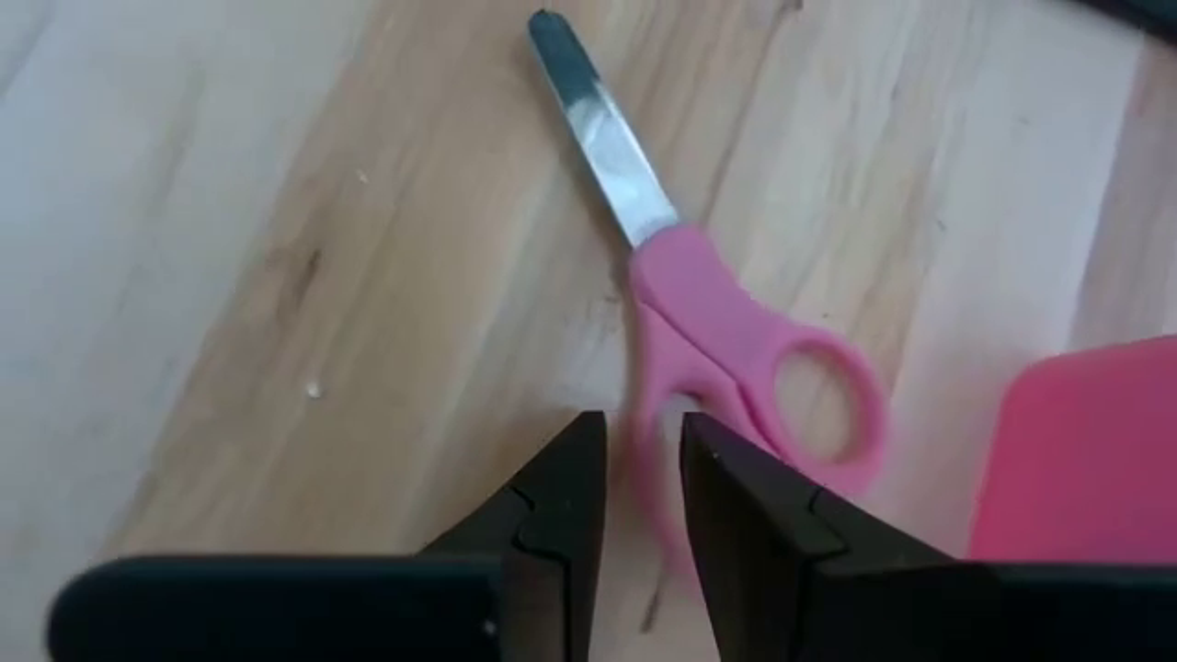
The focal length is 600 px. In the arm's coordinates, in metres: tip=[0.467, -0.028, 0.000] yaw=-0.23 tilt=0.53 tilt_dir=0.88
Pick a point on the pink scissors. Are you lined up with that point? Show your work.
Pink scissors: at (718, 341)
Going straight down, the gripper lands at: (630, 433)
Error right in the picture ≈ 0.017 m
Error up in the picture ≈ 0.018 m
Picture right, in the arm's axes = (cos(yaw), sin(yaw)) = (cos(-0.23), sin(-0.23)) = (0.974, -0.228)
Picture up, in the arm's axes = (-sin(yaw), cos(yaw)) = (0.228, 0.974)
Move = error right · picture right + error up · picture up = 0.017 · (0.974, -0.228) + 0.018 · (0.228, 0.974) = (0.021, 0.014) m
Target = tip + move = (0.467, -0.028) + (0.021, 0.014) = (0.488, -0.014) m
Length of the move = √(0.021² + 0.014²) = 0.025 m
Lined up (within 0.02 m)? 0.025 ≥ 0.02, so no
